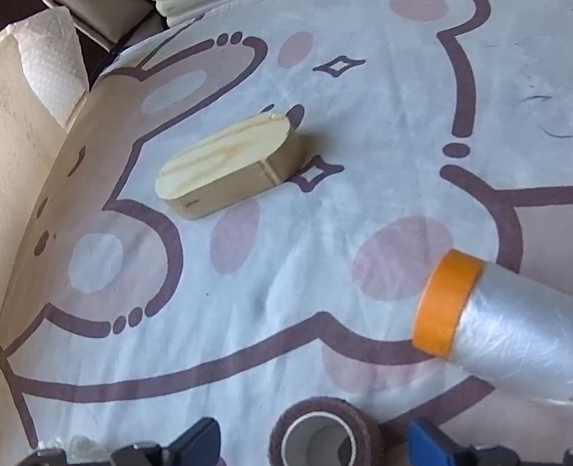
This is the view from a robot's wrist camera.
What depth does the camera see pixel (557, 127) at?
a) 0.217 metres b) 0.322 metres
a
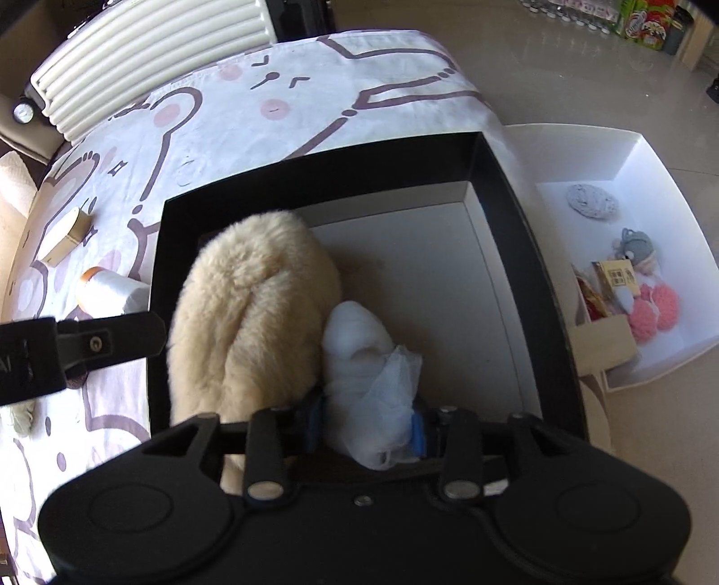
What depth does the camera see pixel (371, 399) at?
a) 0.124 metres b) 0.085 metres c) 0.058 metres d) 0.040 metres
a
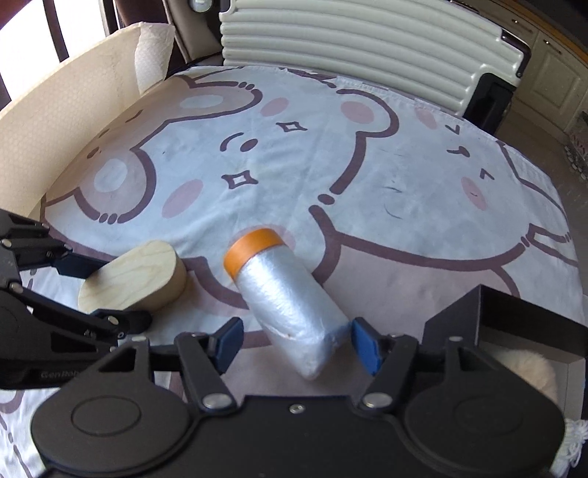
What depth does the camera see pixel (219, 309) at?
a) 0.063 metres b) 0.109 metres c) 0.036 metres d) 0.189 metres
d
